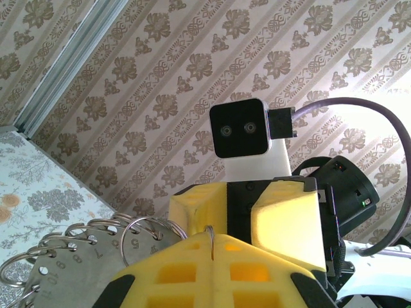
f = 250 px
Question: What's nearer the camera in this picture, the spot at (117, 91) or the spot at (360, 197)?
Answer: The spot at (360, 197)

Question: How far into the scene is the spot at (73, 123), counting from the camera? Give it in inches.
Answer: About 27.1 in

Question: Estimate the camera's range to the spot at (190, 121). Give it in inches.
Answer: About 26.3 in

